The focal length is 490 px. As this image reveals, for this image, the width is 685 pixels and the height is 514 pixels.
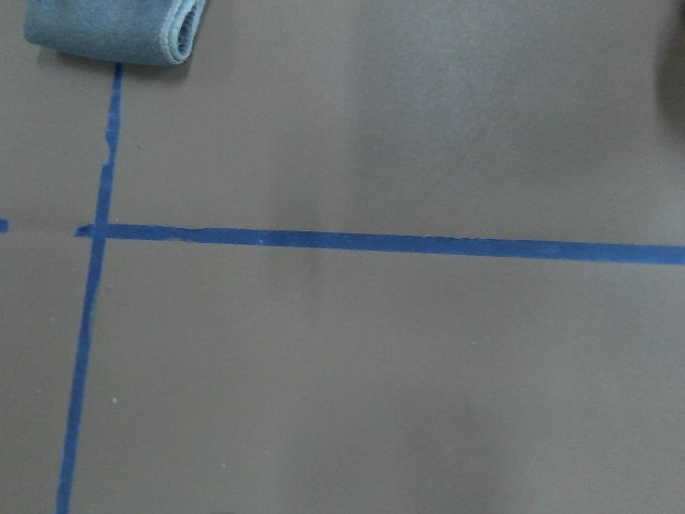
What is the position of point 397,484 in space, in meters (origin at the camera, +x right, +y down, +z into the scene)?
(0.030, 0.130, 0.280)

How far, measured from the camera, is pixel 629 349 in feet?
0.87

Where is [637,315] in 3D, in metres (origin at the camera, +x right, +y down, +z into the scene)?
(0.158, 0.032, 0.266)

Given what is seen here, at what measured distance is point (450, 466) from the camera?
276 millimetres

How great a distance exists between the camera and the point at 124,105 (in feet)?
1.11

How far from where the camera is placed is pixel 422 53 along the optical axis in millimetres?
304

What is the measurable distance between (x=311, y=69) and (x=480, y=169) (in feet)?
0.41

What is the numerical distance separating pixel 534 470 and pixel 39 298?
328mm

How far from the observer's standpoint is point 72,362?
0.32m

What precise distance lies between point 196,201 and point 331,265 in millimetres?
99

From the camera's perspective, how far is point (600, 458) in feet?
0.86

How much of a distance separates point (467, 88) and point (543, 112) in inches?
1.82

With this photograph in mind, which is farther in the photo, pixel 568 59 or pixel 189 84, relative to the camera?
pixel 189 84

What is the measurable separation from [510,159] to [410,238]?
7.3 cm

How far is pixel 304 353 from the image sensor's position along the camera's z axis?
0.30 metres

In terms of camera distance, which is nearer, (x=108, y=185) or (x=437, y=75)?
(x=437, y=75)

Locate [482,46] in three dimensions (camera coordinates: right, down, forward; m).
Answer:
(0.083, -0.125, 0.297)

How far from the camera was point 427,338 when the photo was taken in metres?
0.28

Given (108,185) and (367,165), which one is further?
(108,185)

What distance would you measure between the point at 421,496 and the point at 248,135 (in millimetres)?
240

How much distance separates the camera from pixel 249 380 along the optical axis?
0.989ft
